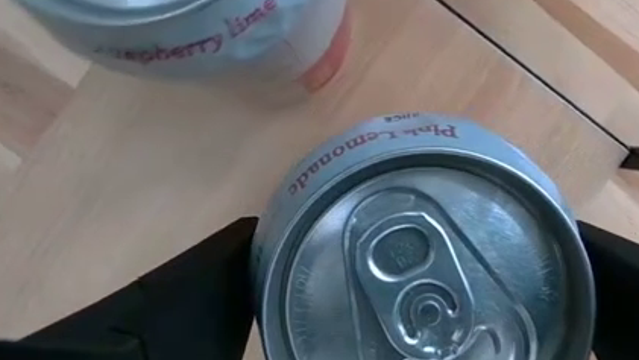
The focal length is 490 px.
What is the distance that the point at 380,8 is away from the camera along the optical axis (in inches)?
7.57

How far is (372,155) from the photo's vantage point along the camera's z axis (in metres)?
0.081

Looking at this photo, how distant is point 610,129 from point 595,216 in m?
0.045

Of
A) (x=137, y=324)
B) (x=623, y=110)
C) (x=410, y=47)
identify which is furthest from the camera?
(x=623, y=110)

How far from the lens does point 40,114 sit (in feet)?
0.836

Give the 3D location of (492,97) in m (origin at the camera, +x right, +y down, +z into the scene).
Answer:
(0.070, -0.033, 0.192)

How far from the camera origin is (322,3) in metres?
0.094

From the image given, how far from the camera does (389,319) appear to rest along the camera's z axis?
8.3 centimetres

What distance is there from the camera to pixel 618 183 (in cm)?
23.5

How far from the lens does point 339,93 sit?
197 mm

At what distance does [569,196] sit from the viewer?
0.193 metres

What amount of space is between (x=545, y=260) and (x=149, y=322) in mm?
62

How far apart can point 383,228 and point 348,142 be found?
1.7cm

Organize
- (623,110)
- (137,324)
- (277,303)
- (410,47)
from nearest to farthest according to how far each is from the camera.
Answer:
1. (137,324)
2. (277,303)
3. (410,47)
4. (623,110)

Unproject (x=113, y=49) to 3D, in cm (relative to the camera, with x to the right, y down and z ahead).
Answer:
(-3.4, -2.2, 8.4)

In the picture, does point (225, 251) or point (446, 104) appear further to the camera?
point (446, 104)

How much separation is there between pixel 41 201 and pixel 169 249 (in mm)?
55

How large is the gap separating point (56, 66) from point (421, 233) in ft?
0.760

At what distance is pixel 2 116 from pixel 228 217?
0.447 feet

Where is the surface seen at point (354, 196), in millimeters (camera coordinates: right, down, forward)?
(6, 3, 83)

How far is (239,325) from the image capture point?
9.2cm

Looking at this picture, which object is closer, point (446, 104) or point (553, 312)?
point (553, 312)
